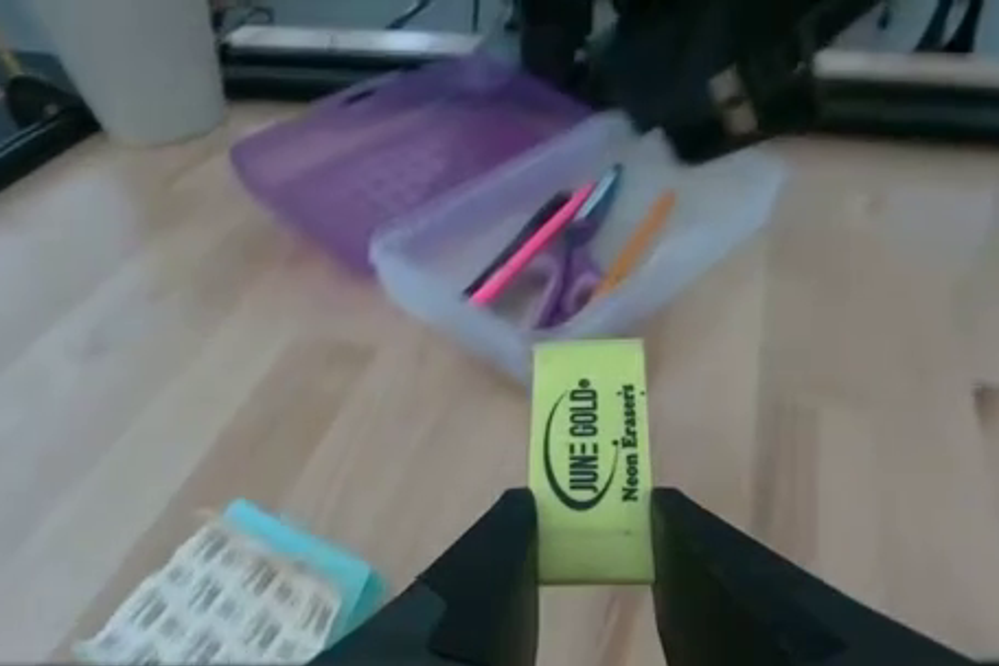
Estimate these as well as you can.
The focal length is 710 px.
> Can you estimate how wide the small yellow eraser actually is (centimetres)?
2
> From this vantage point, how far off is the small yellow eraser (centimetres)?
11
